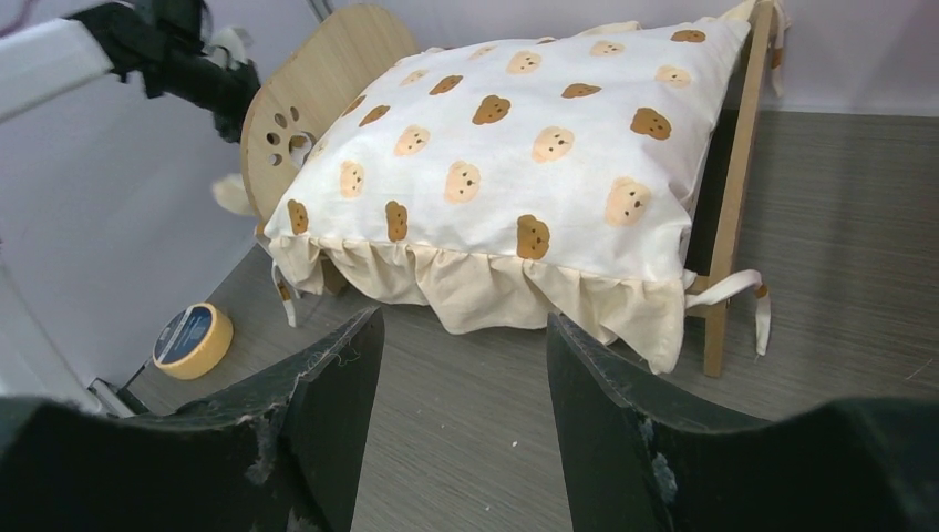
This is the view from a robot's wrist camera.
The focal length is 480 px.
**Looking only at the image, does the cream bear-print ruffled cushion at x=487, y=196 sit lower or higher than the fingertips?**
higher

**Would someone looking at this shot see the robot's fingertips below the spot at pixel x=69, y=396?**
no

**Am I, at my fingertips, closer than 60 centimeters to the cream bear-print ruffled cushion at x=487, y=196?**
yes

